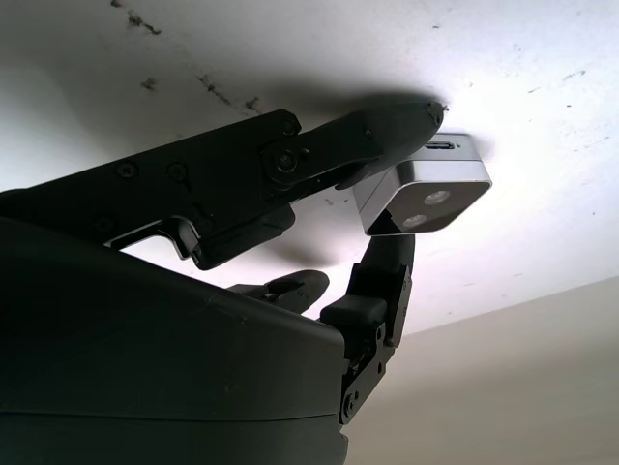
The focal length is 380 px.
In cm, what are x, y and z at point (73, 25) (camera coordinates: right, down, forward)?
(-5.4, -4.6, 8.3)

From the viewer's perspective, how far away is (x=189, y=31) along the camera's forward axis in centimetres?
8.9

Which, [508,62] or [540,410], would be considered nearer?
[508,62]

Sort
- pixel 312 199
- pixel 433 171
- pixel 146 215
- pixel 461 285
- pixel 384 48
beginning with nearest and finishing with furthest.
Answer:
pixel 146 215 → pixel 384 48 → pixel 433 171 → pixel 312 199 → pixel 461 285

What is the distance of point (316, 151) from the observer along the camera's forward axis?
93 millimetres

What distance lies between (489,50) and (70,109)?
0.121 m

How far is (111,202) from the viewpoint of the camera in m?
0.070

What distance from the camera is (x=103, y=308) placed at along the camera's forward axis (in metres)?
0.051

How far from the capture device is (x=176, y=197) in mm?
77

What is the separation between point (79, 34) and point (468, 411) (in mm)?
823

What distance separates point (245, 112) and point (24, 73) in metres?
0.055

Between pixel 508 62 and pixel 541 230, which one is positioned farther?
pixel 541 230

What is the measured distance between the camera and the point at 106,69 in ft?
0.308

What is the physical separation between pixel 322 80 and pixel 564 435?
0.831 metres

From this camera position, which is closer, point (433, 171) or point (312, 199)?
point (433, 171)

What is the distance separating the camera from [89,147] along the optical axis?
0.117 meters

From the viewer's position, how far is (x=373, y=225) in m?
0.153

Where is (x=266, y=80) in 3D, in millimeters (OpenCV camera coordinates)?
(-14, -43, 107)

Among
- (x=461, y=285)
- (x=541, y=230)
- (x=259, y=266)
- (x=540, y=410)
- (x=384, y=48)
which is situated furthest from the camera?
(x=540, y=410)

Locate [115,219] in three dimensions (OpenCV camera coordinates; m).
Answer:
(-0.038, -0.003, 0.071)

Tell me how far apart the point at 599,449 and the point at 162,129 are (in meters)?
0.868

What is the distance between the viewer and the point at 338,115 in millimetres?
126

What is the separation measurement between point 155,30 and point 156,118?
0.029 metres
